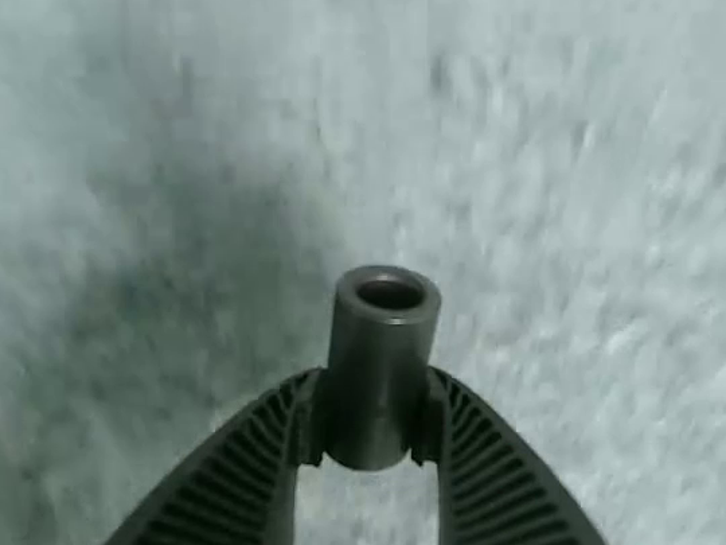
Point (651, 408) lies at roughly 17.3 centimetres from the camera.
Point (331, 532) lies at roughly 17.0 centimetres from the camera.
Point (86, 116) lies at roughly 20.1 centimetres from the camera.
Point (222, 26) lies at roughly 20.6 centimetres from the camera.
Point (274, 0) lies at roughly 20.7 centimetres from the camera.
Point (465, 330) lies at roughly 18.1 centimetres from the camera.
